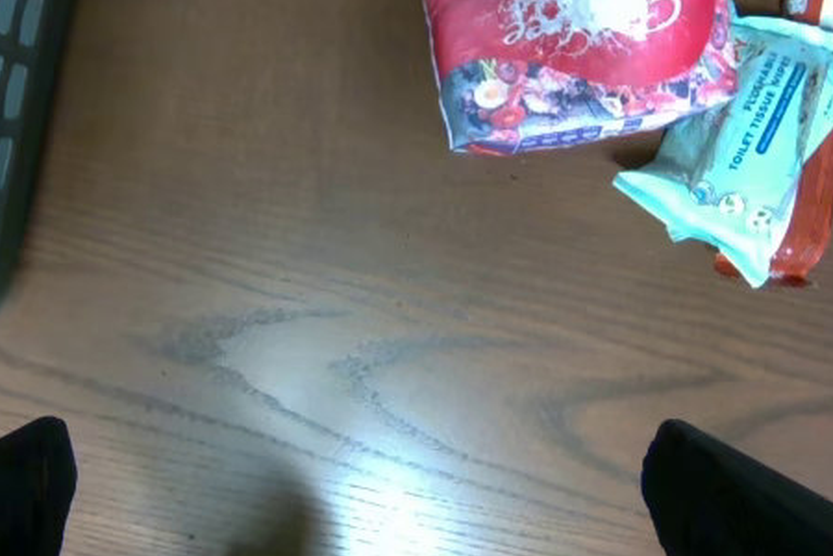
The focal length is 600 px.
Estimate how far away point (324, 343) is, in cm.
34.2
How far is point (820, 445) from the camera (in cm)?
32.9
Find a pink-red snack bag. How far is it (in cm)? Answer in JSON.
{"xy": [578, 2], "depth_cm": 26.2}
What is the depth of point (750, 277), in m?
0.290
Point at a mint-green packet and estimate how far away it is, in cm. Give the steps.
Pixel: (717, 184)
Edges: (686, 238), (805, 24)
Size in pixels = √((805 - 686)² + (238 - 24)²) = 245 px
True size ≈ 11.7 cm
Distance = focal length × true size / size in pixels = 600 × 11.7 / 245 = 28.7 cm
